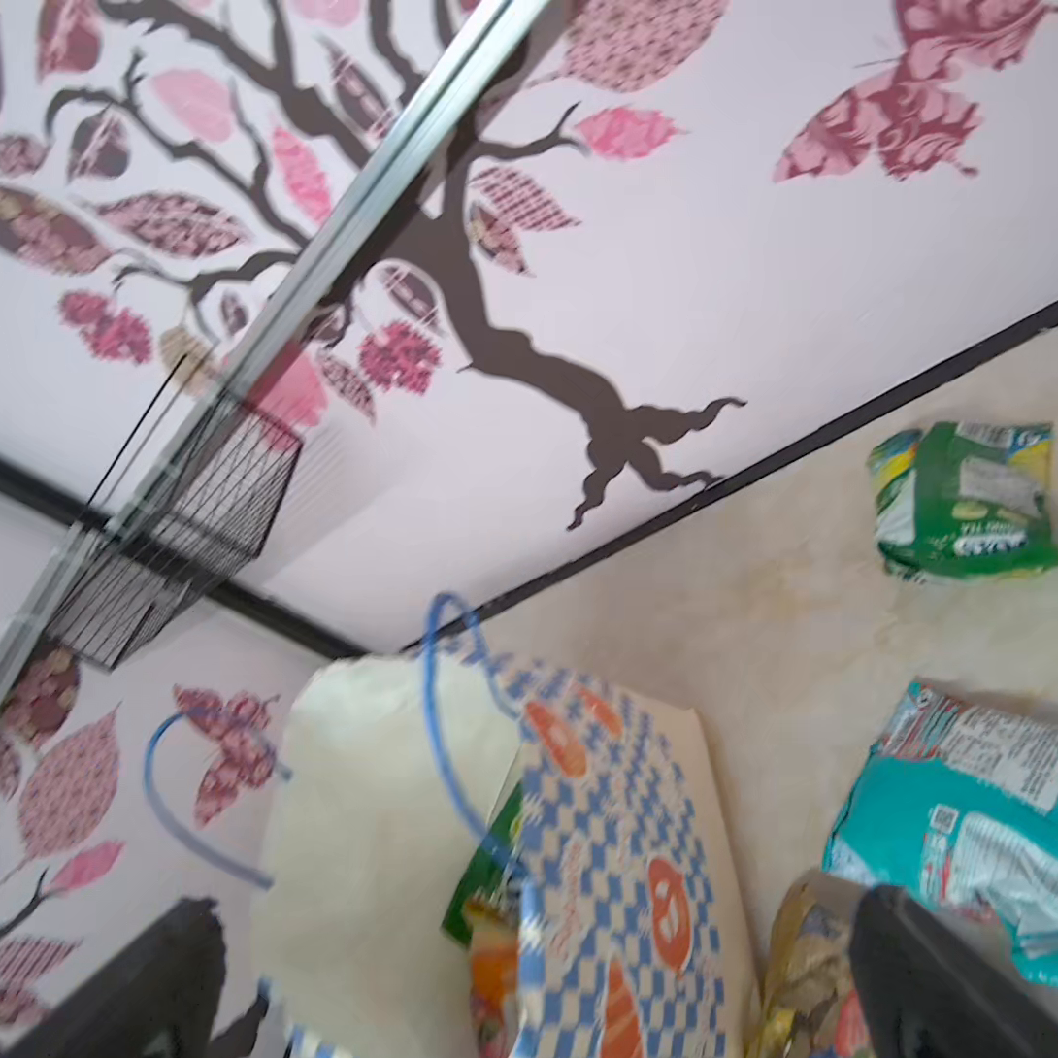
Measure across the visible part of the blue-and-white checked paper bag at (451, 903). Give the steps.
Real size ≈ 31.2 cm
Edges: (258, 908), (740, 898)
Size in pixels = sqrt((740 - 258)^2 + (908 - 898)^2) = 482 px
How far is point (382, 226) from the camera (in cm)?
55.5
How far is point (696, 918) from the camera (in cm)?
37.4
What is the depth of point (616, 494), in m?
0.753
